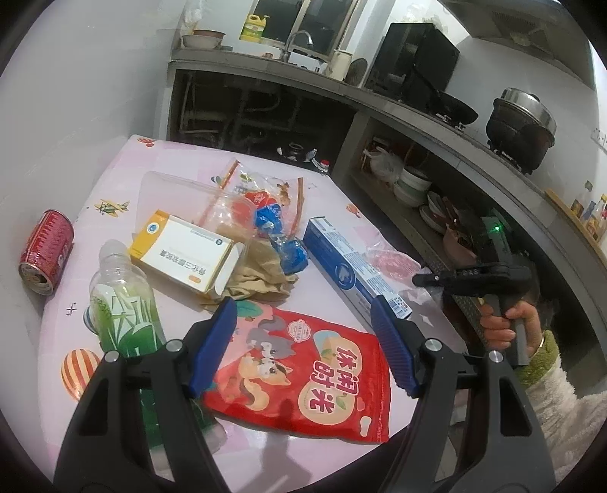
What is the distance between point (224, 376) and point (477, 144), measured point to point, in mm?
about 791 mm

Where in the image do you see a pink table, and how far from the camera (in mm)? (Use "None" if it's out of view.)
(152, 159), 421 mm

